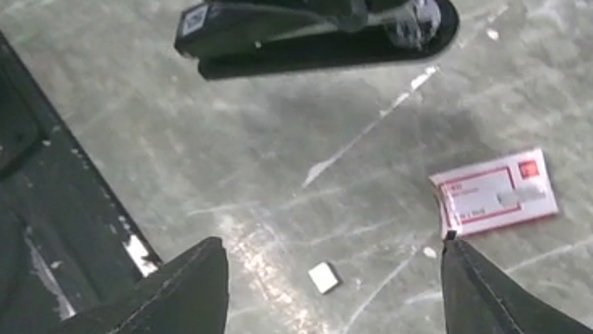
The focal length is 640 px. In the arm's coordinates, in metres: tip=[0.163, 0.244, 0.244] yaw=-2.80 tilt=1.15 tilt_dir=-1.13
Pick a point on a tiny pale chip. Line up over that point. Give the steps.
Tiny pale chip: pixel (324, 278)
Spot straight below the gripper: (443, 308)
Offset right in the image ≈ -0.070 m
Offset up in the image ≈ 0.018 m
Image right, in the arm's axes = (cos(yaw), sin(yaw)) = (cos(-2.80), sin(-2.80)) = (-0.942, -0.335)
Image up, in the arm's axes = (-sin(yaw), cos(yaw)) = (0.335, -0.942)
Move = offset right × image right + offset up × image up = -0.070 × (-0.942, -0.335) + 0.018 × (0.335, -0.942) = (0.072, 0.006) m
New position = tip + move = (0.163, 0.244) + (0.072, 0.006) = (0.235, 0.250) m
Distance to move = √(0.072² + 0.006²) = 0.072 m
Lined up to begin with (within 0.02 m)? 0.072 ≥ 0.02, so no
